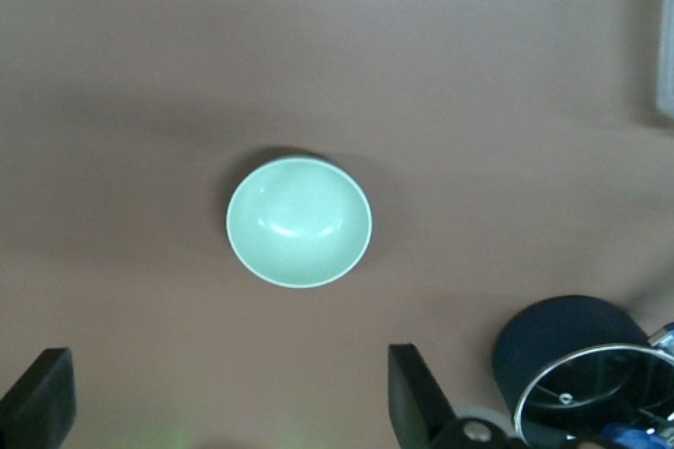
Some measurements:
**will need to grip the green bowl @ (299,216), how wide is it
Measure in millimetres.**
141 millimetres.

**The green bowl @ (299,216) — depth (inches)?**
21.4 inches.

